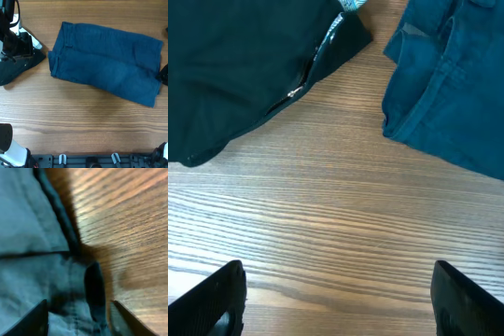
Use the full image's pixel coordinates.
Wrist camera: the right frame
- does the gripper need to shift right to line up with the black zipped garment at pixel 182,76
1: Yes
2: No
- 2
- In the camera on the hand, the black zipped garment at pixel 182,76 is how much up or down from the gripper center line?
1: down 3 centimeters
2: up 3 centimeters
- 2
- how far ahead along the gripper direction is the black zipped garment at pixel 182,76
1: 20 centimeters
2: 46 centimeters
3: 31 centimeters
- 1
